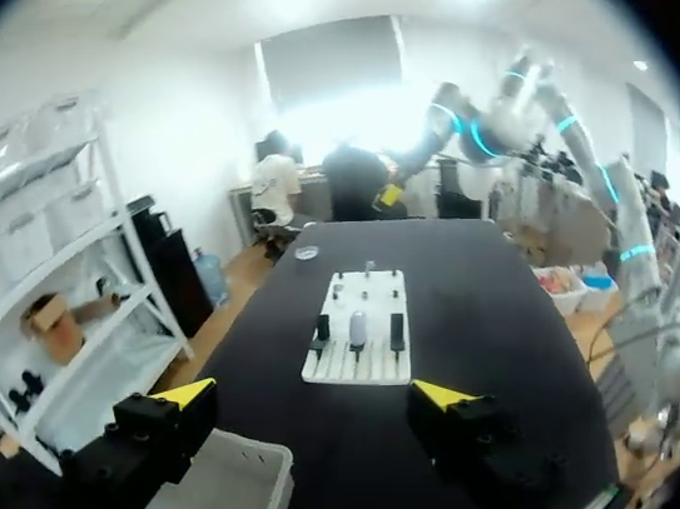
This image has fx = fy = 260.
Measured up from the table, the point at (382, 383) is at 0.0 cm.
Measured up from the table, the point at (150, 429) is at 25.0 cm.
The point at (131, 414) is 25.4 cm above the table.
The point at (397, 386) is 0.0 cm above the table.
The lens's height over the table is 30.6 cm.
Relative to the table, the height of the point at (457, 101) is 38.0 cm.
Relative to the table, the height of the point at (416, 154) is 25.7 cm.
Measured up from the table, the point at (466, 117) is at 34.2 cm.
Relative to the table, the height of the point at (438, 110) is 35.4 cm.
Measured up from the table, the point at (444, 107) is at 36.3 cm.
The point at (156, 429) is 25.0 cm above the table.
